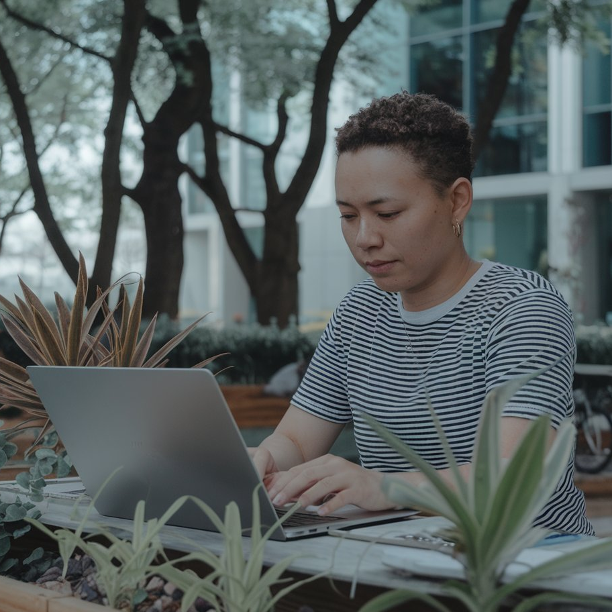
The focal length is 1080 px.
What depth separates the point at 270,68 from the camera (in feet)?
33.3

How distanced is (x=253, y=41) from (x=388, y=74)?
3.60 meters

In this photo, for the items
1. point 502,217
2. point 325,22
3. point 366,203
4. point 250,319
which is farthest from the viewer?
point 250,319

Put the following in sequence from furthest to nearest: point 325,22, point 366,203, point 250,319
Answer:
point 250,319 → point 325,22 → point 366,203

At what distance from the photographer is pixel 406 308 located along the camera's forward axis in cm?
210

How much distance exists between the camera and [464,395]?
194 centimetres

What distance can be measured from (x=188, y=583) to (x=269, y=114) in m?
20.3

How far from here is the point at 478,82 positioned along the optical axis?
57.7 feet

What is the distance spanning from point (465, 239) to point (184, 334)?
16008 mm

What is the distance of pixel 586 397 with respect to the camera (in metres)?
8.07

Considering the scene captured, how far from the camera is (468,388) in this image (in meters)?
1.94

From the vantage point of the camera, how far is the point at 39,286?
886 inches

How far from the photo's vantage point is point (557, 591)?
1.07m

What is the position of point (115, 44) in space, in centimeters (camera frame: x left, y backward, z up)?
(162, -915, 222)

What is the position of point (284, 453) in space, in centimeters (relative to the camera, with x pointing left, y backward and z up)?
(4, -207, -28)

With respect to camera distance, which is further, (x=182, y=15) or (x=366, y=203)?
(x=182, y=15)

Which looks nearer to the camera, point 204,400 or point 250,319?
point 204,400

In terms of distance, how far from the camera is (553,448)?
1046 mm

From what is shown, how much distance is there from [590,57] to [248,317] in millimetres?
10493

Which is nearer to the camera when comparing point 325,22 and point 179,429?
point 179,429

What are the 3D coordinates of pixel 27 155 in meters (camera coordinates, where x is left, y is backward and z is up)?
(1.80, -6.97, 0.98)

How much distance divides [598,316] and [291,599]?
54.7ft

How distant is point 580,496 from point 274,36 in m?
8.69
